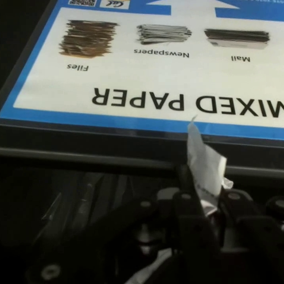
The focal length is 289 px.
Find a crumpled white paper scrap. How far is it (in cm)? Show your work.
Position in the image: (208, 165)
Edge pixels: (190, 171), (226, 159)
Size in the image = √((226 - 190)² + (171 - 159)²) = 38 px
True size ≈ 2.1 cm
Depth = focal length · true size / size in the image = 289 · 2.1 / 38 = 16.0 cm
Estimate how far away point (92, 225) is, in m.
0.106
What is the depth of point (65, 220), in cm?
48.4
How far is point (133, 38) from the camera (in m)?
0.261
